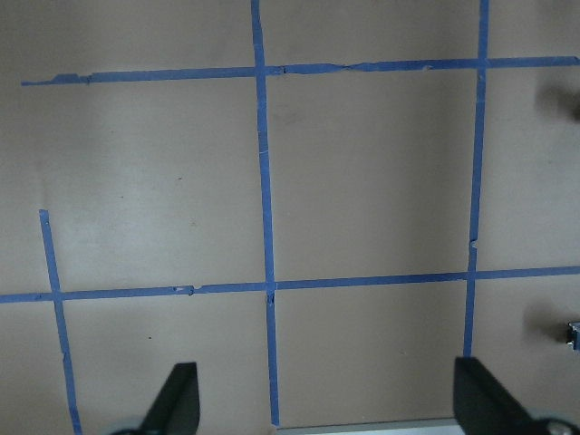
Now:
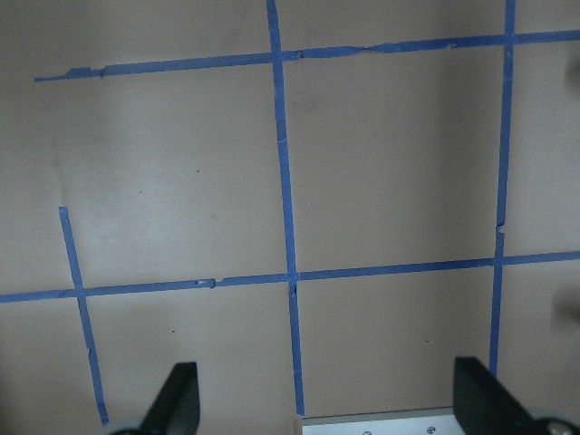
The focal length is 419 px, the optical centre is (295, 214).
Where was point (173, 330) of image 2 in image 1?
[149, 336]
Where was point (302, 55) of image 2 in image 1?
[284, 70]
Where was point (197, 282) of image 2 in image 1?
[175, 288]
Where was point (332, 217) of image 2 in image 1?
[310, 228]
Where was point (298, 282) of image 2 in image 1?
[276, 291]
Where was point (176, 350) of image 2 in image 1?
[152, 357]
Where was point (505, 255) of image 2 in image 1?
[477, 269]
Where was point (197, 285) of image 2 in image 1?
[175, 291]
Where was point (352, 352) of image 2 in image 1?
[328, 363]
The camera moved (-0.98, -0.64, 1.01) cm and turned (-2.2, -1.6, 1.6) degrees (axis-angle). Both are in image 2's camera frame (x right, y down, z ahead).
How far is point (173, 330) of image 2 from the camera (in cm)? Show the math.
Match in image 1: (149, 336)
Lens distortion: small
Corrected for the turn = (149, 336) rotated by (2.2, 1.6, -1.6) degrees = (167, 321)
Disparity in y = 321 - 330 = -9 px, too small to triangulate
Estimated depth ≈ 49.7 cm
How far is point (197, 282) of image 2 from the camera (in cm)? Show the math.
Match in image 1: (175, 288)
Lens distortion: small
Corrected for the turn = (175, 288) rotated by (2.2, 1.6, -1.6) degrees = (190, 274)
Disparity in y = 274 - 282 = -8 px, too small to triangulate
Estimated depth ≈ 48.2 cm
